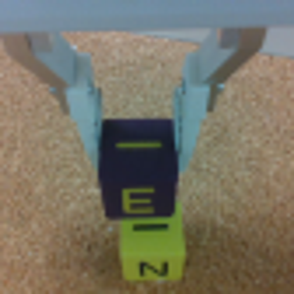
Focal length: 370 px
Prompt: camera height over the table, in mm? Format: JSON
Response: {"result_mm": 223}

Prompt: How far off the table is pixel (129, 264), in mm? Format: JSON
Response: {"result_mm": 25}

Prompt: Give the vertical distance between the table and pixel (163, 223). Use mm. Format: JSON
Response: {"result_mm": 37}

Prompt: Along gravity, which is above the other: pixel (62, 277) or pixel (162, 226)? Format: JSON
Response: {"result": "pixel (162, 226)"}

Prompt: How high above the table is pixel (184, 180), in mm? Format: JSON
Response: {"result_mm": 0}

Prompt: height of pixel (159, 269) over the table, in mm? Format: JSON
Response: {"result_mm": 18}

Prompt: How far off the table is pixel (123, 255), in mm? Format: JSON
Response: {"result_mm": 36}

